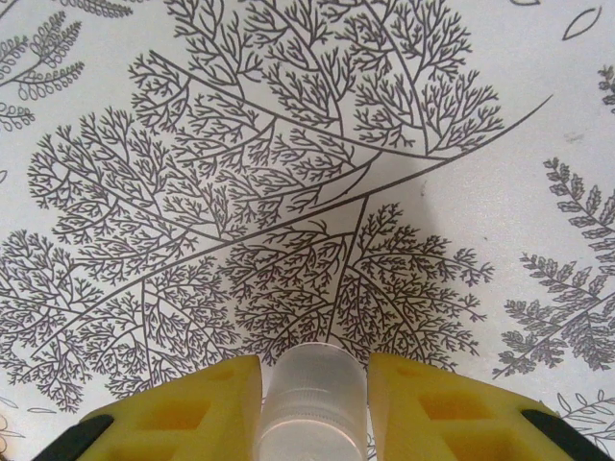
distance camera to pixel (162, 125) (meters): 0.083
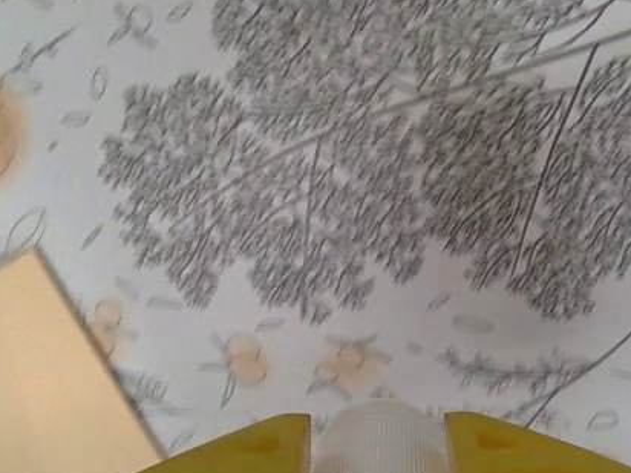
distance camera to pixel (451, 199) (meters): 0.133
